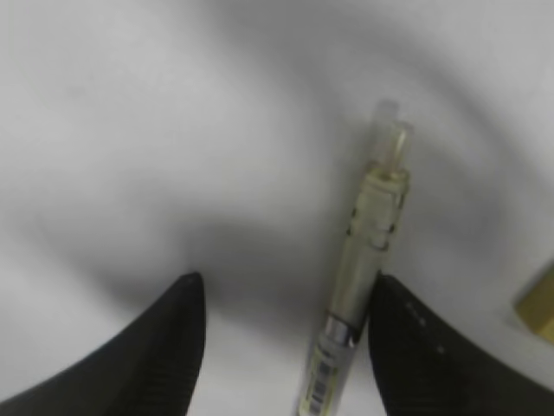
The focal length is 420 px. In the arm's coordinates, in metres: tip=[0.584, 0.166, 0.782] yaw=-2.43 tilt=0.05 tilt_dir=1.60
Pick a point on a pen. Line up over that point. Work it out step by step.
Pen: at (369, 243)
Spot straight below the gripper: (287, 299)
Error right in the picture ≈ 0.021 m
Error up in the picture ≈ 0.023 m
Picture right, in the arm's axes = (cos(yaw), sin(yaw)) = (cos(-2.43), sin(-2.43)) = (-0.757, -0.653)
Picture up, in the arm's axes = (-sin(yaw), cos(yaw)) = (0.653, -0.757)
Move = error right × picture right + error up × picture up = 0.021 × (-0.757, -0.653) + 0.023 × (0.653, -0.757) = (-0.001, -0.031) m
New position = tip + move = (0.584, 0.166) + (-0.001, -0.031) = (0.583, 0.135) m
Distance to move = √((-0.001)² + (-0.031)²) = 0.031 m
Lined up before moving (within 0.02 m)? 0.031 ≥ 0.02, so no
